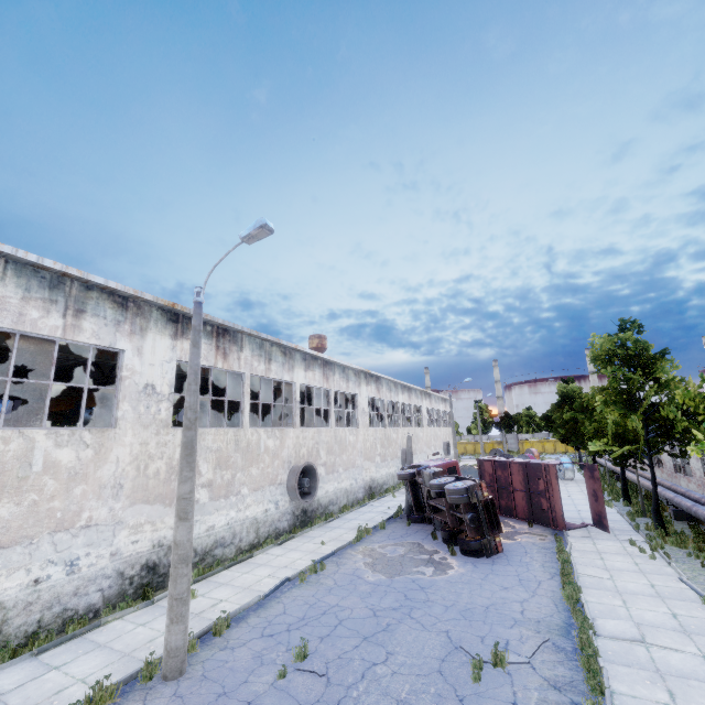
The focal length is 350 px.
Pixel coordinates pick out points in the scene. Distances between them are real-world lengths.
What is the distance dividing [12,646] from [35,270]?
378 inches

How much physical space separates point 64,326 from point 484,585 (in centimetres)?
1538

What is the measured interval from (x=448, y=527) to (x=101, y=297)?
16.8m

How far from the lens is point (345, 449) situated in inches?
976

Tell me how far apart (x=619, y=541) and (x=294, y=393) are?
1684 cm

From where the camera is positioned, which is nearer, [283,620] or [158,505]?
[283,620]

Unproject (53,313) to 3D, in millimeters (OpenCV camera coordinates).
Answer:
(-8763, -1146, 10328)

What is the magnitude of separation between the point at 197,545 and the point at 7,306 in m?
10.1

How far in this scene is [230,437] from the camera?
15.7 m

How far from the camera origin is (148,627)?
9.64 m

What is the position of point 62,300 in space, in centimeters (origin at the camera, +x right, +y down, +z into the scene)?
(-870, -157, 1057)

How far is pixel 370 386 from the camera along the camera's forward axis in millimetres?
30234

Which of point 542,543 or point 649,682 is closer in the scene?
point 649,682

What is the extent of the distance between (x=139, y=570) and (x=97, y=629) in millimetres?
1932

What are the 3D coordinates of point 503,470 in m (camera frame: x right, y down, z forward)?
(8.76, 6.85, 20.39)

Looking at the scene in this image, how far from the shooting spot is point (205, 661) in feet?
26.5

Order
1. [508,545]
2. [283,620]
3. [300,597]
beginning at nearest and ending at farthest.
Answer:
[283,620]
[300,597]
[508,545]

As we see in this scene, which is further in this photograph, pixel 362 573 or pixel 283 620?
pixel 362 573

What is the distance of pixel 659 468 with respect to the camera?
30656 millimetres

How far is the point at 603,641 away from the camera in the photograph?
8.25 m

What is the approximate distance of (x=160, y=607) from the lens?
10.8 meters

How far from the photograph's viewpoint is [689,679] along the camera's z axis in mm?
6949

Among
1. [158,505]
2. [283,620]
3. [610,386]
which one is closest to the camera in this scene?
[283,620]
